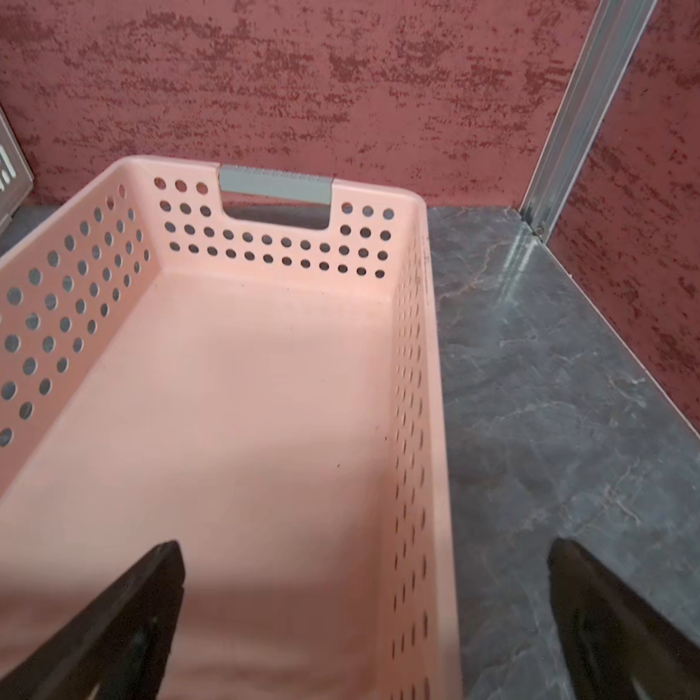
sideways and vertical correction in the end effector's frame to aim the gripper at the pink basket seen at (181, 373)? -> 115 mm to the left and 40 mm down
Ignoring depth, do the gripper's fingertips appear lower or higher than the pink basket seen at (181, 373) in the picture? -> lower
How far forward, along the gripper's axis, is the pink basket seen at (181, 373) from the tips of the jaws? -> 153 mm
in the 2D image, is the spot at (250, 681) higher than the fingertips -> no
